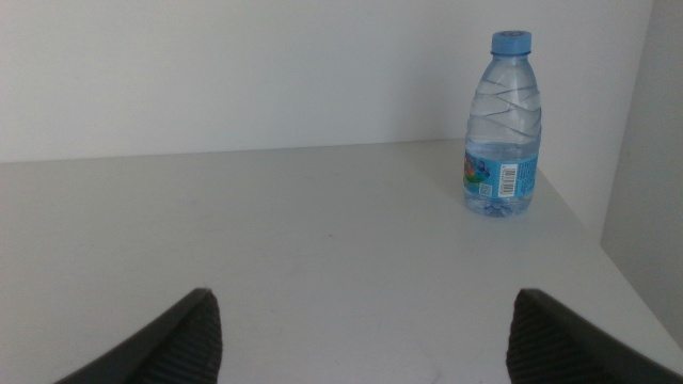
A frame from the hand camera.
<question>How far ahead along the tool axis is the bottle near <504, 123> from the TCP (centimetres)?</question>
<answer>32 cm</answer>
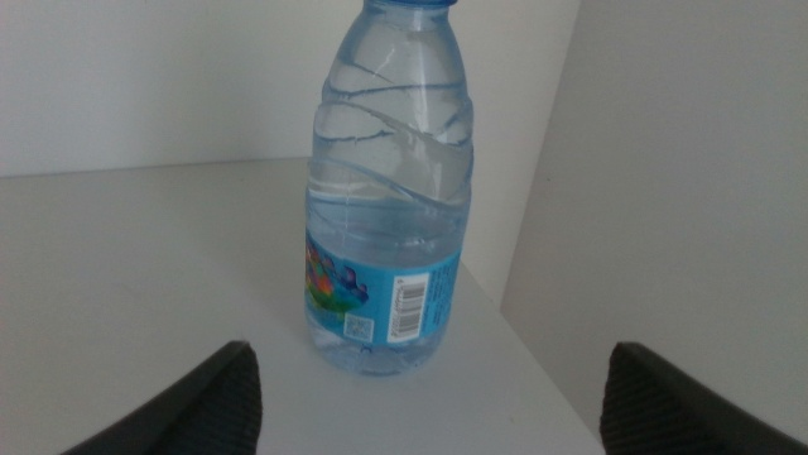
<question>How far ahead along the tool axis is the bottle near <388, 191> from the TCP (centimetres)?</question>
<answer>9 cm</answer>
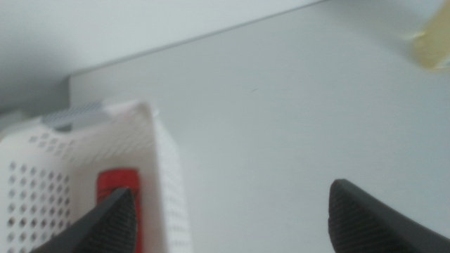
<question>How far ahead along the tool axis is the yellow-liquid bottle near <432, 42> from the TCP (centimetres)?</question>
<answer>35 cm</answer>
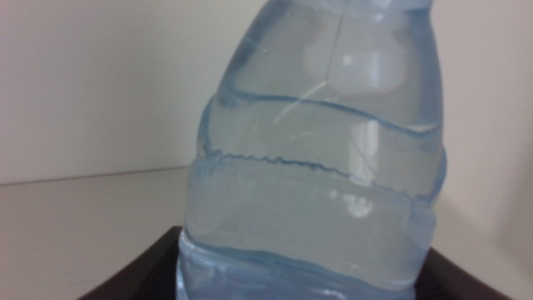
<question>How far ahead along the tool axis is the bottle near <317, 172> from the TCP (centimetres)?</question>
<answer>13 cm</answer>
